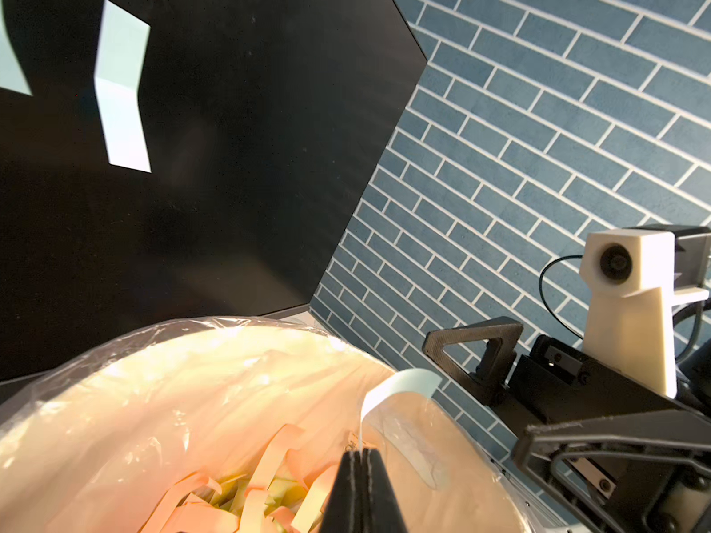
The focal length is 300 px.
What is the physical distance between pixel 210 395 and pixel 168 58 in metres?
0.181

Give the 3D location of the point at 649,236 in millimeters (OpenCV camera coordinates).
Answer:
(145, -13, 145)

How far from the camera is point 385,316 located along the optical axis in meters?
0.733

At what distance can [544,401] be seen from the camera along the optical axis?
0.636ft

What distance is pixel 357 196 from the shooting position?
403 mm

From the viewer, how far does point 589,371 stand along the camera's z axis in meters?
0.173

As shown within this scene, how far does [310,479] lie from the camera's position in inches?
10.64

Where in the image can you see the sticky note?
[400, 385]

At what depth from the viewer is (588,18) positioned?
483 mm

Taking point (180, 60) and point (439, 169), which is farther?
point (439, 169)

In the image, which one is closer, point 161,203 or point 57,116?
point 57,116

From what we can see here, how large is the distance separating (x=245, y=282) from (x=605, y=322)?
0.313 metres

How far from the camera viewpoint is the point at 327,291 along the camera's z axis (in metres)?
0.810

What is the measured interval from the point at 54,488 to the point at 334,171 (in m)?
0.302

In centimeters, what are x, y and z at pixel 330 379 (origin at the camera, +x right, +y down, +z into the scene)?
(-2.0, 8.4, 23.2)

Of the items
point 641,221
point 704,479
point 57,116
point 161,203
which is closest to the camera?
point 704,479

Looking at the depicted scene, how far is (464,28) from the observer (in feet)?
1.867

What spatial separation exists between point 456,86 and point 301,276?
46.6 cm
